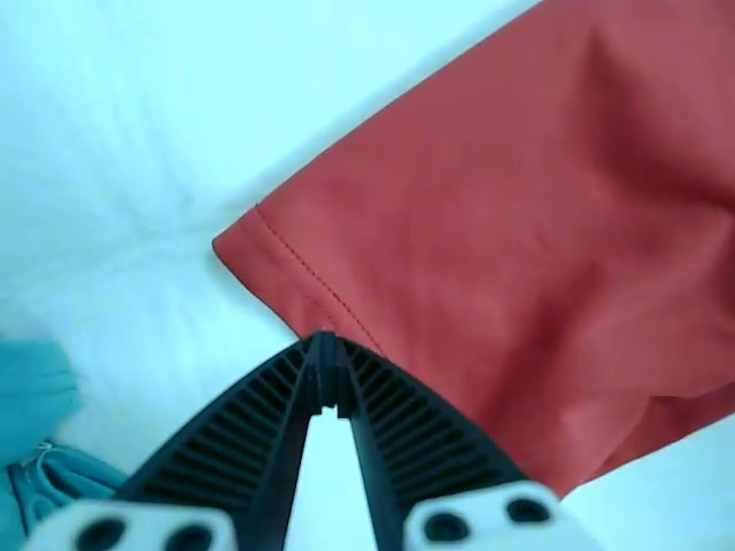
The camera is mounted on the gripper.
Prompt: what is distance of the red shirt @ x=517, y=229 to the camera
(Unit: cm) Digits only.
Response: 16.8

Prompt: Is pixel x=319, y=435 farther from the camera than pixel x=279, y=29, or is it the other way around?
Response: pixel x=319, y=435

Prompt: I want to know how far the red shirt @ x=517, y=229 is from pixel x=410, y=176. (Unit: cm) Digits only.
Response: 3.9

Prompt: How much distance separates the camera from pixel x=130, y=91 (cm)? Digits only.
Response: 16.0

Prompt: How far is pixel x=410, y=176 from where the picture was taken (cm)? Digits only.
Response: 16.3

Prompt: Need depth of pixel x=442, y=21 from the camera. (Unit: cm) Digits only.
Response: 15.2

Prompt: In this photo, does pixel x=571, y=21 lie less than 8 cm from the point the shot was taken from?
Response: No

